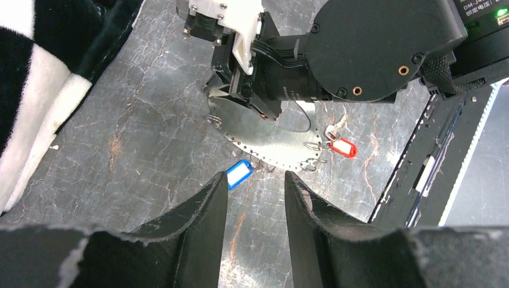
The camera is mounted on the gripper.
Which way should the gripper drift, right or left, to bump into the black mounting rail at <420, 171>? right
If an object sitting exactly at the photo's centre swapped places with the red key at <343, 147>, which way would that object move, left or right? right
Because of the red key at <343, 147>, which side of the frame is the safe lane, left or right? left
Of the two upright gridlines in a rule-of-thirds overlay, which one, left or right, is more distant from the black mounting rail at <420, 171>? left
